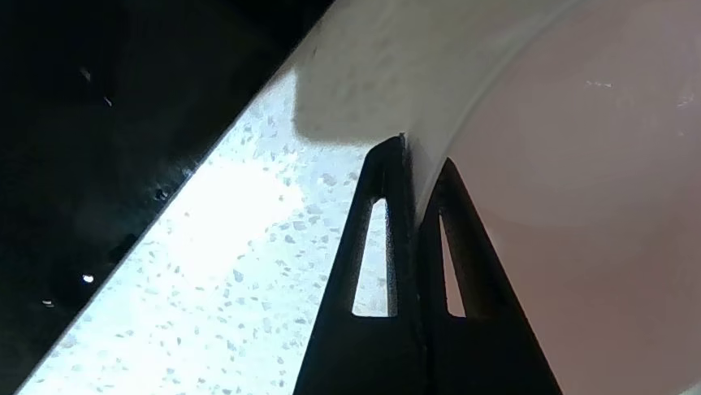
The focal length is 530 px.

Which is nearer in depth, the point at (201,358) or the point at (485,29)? The point at (485,29).
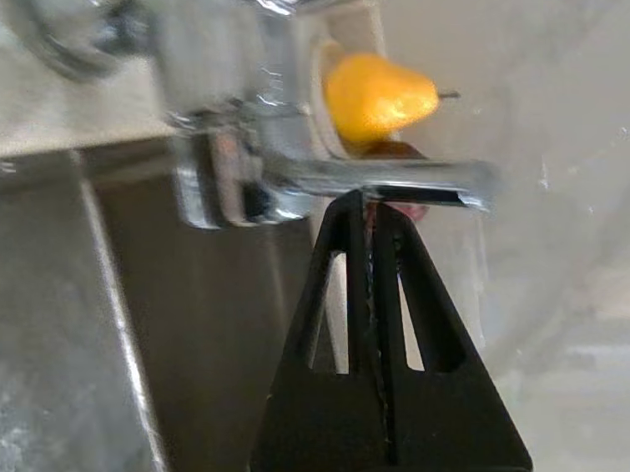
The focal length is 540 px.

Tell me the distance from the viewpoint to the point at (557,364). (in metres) Approx. 0.547 meters.
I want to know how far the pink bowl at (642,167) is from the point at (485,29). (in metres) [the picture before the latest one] Approx. 0.071 meters.
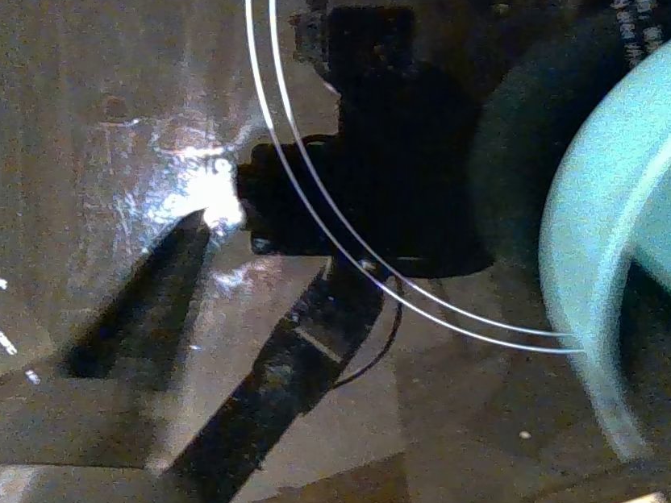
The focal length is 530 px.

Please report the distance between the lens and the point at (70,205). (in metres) Approx. 0.143 meters.
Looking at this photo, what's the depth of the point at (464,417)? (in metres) Approx. 0.173 meters.
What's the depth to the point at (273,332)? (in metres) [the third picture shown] Approx. 0.158 meters.
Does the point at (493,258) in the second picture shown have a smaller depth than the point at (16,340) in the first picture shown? No.
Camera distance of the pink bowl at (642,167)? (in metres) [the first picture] Approx. 0.177 meters.
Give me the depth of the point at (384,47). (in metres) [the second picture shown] Approx. 0.536 meters.
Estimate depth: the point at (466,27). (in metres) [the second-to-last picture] Approx. 0.513 meters.
